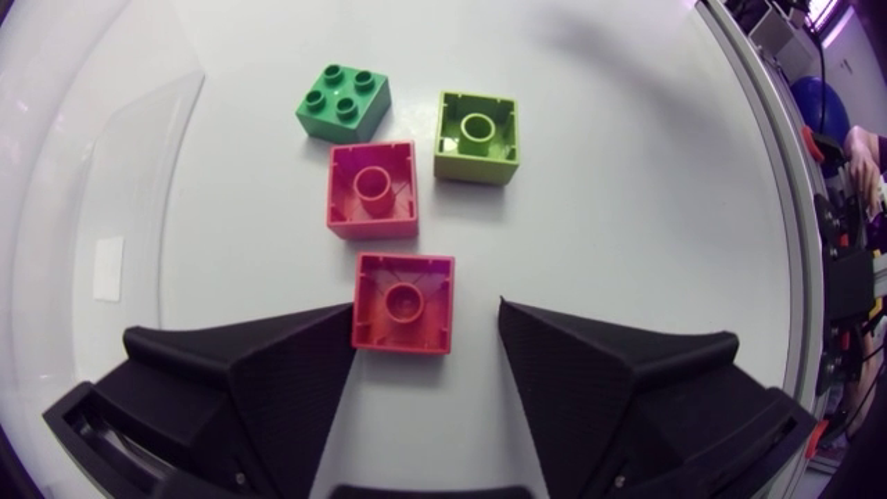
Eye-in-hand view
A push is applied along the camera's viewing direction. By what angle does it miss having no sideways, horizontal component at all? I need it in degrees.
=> 12°
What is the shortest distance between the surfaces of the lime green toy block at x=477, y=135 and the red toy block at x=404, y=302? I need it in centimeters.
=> 3.4 cm
